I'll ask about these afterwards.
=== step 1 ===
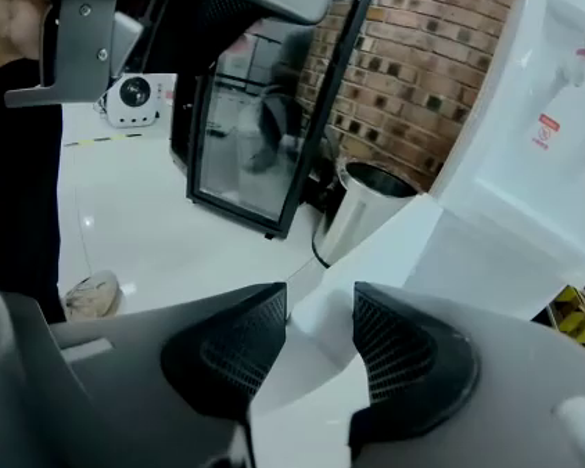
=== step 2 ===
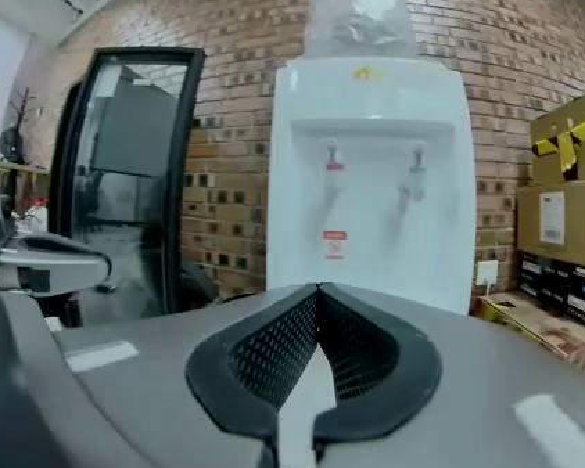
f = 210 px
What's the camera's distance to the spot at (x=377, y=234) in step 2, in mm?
289
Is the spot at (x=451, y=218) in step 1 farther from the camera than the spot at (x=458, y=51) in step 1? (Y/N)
N.
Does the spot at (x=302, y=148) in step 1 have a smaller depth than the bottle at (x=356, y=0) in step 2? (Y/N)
N.
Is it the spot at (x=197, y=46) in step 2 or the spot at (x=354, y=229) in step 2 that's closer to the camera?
spot at (x=354, y=229) in step 2
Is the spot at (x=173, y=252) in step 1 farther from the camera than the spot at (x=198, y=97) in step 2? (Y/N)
N.
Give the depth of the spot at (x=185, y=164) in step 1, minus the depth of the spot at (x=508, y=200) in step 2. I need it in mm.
257
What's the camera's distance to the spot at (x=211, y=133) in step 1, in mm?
564
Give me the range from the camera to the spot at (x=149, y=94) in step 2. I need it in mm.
456
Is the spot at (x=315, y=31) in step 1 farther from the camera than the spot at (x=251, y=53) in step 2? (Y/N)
N.
